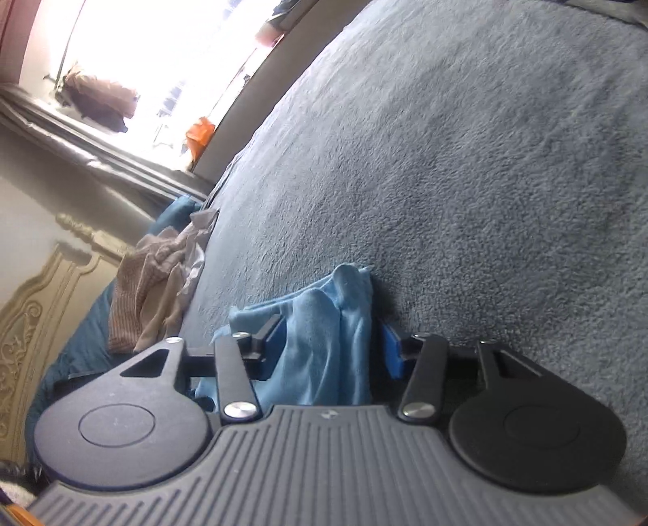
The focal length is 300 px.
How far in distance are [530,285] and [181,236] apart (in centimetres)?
86.0

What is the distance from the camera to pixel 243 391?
0.206 ft

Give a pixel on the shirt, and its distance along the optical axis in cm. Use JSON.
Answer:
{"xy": [324, 344], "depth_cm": 14.1}

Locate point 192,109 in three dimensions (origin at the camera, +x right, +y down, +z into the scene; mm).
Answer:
(-1140, -1179, 2135)

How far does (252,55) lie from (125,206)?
1.416 metres

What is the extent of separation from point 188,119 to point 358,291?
8.483ft

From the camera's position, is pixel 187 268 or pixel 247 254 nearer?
pixel 247 254

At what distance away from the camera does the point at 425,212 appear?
16.9 cm

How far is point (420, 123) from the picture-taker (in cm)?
21.5

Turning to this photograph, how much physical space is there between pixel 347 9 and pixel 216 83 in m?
1.292

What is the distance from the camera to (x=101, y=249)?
4.618ft

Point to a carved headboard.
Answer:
(37, 316)

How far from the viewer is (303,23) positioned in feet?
4.135

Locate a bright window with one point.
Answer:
[162,53]

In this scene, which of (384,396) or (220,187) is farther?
(220,187)

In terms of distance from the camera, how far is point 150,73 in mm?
1804

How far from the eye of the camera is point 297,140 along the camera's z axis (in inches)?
19.09

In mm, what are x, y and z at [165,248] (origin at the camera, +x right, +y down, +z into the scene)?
(-444, -8, 731)

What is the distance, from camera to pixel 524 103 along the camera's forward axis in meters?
0.130

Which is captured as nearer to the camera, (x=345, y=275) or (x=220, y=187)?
(x=345, y=275)
